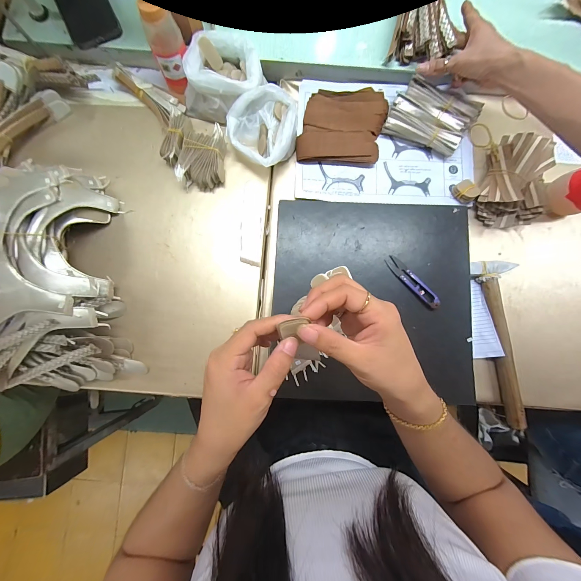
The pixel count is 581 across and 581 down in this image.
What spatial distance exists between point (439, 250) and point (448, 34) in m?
0.334

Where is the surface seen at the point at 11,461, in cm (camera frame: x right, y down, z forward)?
(-60.2, 36.8, 55.0)

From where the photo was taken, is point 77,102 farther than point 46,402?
No

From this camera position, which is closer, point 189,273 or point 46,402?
point 189,273

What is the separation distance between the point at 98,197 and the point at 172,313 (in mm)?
215

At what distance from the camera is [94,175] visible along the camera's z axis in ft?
1.367

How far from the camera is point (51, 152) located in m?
0.412

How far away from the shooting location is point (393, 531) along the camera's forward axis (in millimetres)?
190

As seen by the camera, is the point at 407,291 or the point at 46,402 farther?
the point at 46,402

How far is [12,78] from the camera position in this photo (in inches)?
14.87

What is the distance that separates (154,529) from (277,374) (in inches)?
8.75

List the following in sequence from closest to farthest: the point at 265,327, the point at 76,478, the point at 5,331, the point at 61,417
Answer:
1. the point at 265,327
2. the point at 5,331
3. the point at 61,417
4. the point at 76,478

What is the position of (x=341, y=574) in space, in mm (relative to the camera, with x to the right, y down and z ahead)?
(36, 197, 176)

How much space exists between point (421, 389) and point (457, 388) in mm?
225

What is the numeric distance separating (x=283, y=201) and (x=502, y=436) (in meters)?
1.134

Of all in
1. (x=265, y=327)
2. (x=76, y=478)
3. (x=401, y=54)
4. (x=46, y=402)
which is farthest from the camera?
(x=76, y=478)

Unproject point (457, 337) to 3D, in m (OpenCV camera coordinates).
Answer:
(0.253, 0.071, 0.386)

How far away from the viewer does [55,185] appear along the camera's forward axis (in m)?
0.367

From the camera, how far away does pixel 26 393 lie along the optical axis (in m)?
0.518

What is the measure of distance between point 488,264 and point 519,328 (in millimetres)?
119

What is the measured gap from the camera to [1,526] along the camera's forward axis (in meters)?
1.005

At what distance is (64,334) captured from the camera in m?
0.339

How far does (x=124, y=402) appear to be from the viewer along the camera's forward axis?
3.373 ft
